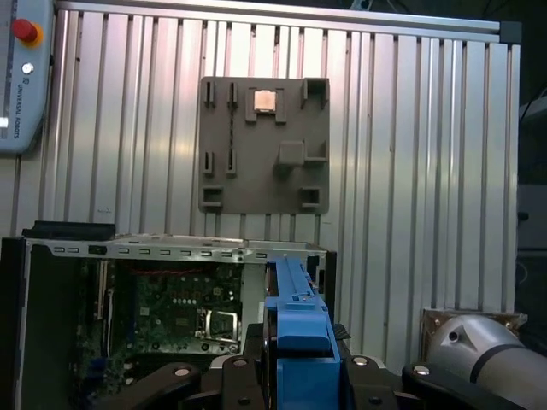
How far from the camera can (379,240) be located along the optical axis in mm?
551

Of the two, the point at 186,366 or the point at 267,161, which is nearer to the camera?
the point at 186,366

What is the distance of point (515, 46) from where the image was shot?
573 mm

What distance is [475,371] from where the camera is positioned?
455mm

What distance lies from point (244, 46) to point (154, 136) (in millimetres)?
209

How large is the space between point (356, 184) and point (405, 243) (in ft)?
0.41

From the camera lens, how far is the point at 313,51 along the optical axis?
1.831ft

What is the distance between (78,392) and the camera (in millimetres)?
494

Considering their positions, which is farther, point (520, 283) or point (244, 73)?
point (520, 283)

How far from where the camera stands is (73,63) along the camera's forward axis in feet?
1.77

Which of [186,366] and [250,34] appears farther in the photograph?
[250,34]

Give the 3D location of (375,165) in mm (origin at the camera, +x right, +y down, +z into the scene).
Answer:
(170, -74, 556)

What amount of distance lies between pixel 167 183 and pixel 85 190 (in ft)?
0.43

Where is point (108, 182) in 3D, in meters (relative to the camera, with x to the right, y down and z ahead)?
(-0.260, -0.044, 0.535)

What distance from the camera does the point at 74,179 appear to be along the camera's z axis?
1.749 feet

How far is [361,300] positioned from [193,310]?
26.7cm

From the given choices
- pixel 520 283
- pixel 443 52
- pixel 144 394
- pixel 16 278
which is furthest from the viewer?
pixel 520 283

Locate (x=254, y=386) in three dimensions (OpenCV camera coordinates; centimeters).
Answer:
(-0.5, 5.1, 9.8)

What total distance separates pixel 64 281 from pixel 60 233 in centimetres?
11.2

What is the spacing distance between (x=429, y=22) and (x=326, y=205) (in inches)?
14.11

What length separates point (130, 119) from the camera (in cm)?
54.0

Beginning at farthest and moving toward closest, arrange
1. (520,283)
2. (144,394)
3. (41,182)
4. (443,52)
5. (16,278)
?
1. (520,283)
2. (443,52)
3. (41,182)
4. (16,278)
5. (144,394)

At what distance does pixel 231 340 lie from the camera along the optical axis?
0.50 metres
